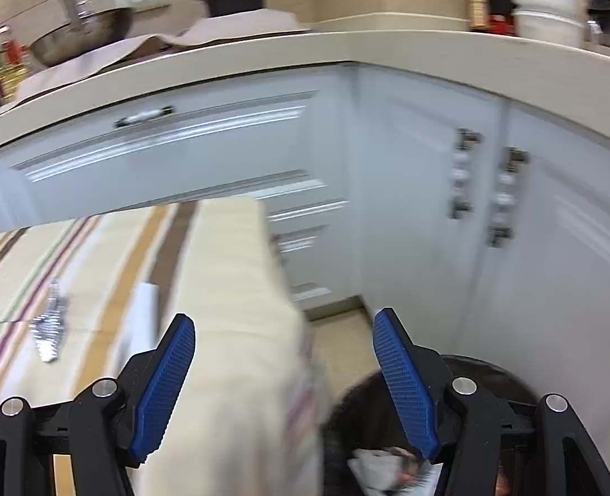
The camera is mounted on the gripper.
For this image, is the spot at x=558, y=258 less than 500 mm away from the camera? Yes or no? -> yes
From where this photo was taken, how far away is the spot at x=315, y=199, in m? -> It's roughly 0.763 m from the lens.
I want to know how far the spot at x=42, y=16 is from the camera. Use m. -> Estimated at 0.695 m.
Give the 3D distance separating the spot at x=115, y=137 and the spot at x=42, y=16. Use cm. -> approx 79.4 cm
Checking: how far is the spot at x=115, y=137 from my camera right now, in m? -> 0.558 m, roughly.
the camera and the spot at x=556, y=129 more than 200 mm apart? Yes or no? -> yes
